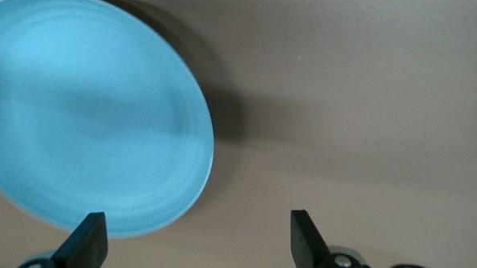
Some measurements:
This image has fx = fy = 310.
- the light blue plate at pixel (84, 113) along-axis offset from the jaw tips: 9.1cm
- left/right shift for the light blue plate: Left by 9.7cm
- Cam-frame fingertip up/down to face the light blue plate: Up
